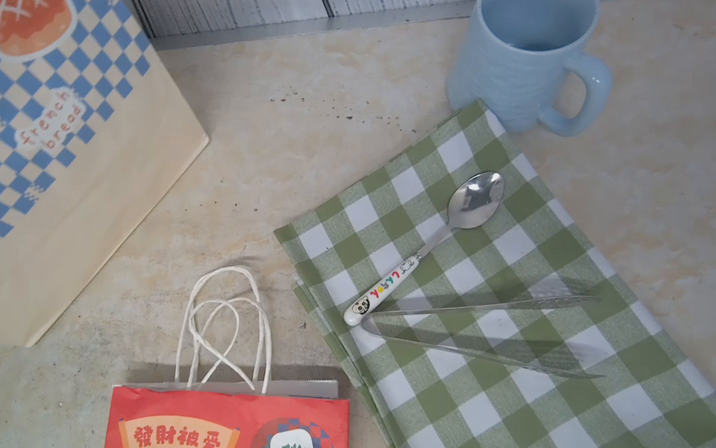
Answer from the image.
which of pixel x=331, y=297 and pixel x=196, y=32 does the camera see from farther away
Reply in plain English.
Pixel x=196, y=32 is further away.
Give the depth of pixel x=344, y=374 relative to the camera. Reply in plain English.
About 11.7 inches from the camera.
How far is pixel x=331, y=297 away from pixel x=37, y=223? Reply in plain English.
I'd say 9.6 inches.
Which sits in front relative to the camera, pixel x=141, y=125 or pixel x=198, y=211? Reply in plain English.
Pixel x=141, y=125 is in front.
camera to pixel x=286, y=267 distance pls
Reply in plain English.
About 13.1 inches.
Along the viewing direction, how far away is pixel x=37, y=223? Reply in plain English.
Pixel x=37, y=223 sits about 10.1 inches away.
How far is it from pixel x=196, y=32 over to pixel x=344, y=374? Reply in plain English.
About 16.0 inches apart.
